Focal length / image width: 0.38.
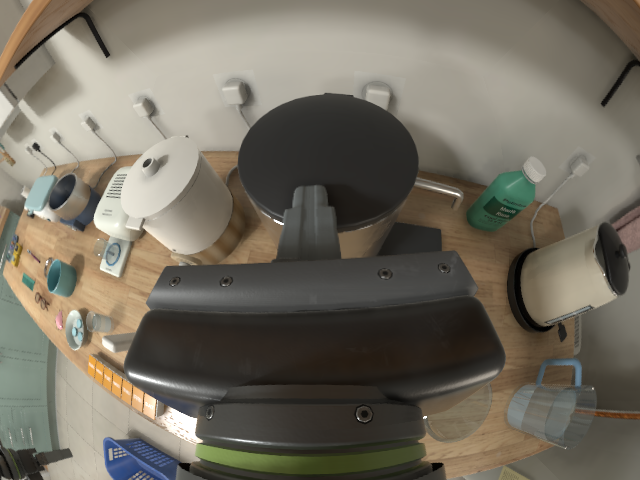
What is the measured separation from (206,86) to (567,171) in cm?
77.0

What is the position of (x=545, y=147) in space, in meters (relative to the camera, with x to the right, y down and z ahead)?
(0.441, -0.181, 0.300)

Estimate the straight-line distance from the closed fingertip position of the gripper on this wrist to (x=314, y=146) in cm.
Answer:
5.2

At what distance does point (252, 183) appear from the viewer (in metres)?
0.180

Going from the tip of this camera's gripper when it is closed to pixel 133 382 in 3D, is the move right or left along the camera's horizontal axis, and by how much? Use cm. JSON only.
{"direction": "left", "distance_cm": 4.7}

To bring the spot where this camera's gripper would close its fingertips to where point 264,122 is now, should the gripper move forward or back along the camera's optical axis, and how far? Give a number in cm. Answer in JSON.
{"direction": "forward", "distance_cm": 4.5}

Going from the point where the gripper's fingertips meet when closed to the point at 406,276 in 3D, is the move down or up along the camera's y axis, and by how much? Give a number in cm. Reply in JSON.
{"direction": "down", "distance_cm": 3.9}

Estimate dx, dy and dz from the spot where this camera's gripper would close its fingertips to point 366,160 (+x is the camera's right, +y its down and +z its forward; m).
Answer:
(0.042, -0.033, 0.015)

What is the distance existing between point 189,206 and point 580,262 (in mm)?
562

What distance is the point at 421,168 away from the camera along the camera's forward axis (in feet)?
1.540

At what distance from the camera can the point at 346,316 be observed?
0.060 m

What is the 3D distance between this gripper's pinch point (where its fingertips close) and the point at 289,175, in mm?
30

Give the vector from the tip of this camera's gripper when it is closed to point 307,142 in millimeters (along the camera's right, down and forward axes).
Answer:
(-4, -52, 24)

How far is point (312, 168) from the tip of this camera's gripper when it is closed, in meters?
0.029

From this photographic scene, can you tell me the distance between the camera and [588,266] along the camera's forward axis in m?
0.187

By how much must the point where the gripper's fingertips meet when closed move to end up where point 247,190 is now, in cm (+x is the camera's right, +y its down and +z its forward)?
(-5.0, -1.1, 1.8)

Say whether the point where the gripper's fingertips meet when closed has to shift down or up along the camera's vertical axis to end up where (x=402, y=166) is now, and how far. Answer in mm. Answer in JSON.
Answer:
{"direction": "up", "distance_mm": 31}

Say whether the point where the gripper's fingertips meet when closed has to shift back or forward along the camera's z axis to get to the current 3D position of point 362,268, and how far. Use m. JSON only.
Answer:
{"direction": "back", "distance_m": 0.087}

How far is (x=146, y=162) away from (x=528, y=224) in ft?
2.444

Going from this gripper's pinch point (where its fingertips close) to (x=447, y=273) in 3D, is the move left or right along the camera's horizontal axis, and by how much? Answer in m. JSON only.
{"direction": "right", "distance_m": 0.047}
